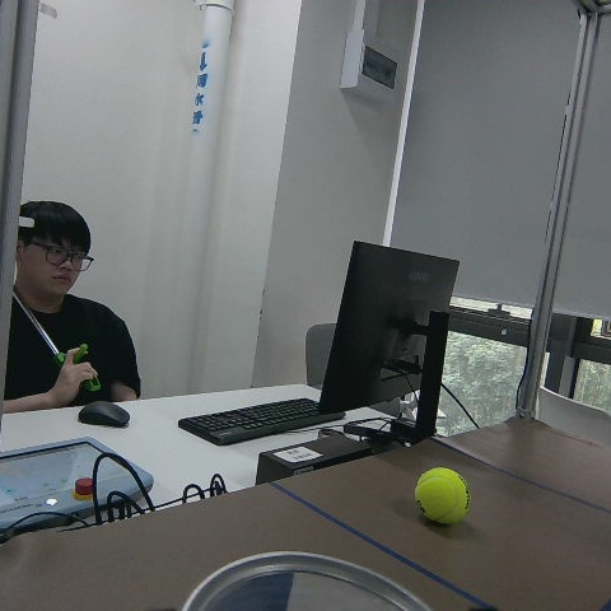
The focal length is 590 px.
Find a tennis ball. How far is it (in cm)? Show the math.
Pixel: (442, 490)
Edges: (442, 467), (442, 523)
Apparent size = 523 - 467 = 56 px
Real size ≈ 6.8 cm
Depth = focal length * real size / apparent size = 590 * 6.8 / 56 = 71.6 cm
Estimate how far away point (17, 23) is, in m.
0.478
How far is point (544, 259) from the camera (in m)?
1.304
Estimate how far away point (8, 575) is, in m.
0.525
